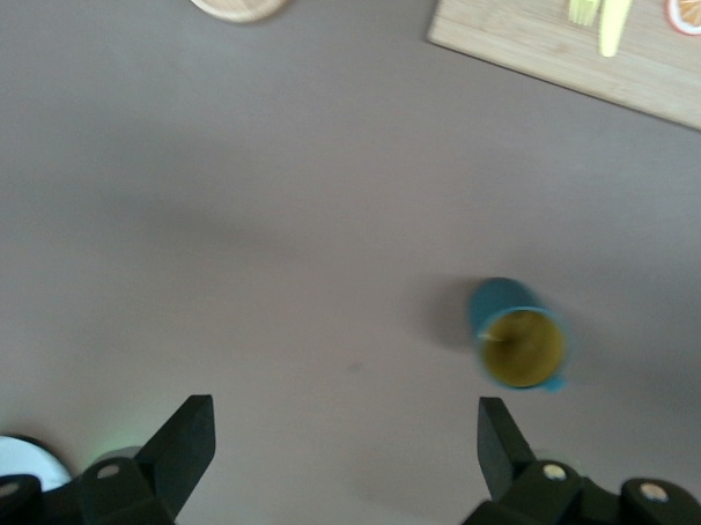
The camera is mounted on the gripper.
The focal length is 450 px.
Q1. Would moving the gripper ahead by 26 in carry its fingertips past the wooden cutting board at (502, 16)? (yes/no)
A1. yes

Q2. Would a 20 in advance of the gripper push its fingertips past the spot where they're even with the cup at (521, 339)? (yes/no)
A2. yes

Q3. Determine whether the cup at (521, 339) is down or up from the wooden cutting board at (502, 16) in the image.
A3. down

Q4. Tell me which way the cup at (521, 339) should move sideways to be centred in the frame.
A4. left

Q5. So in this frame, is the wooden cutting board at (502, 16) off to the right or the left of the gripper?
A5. right

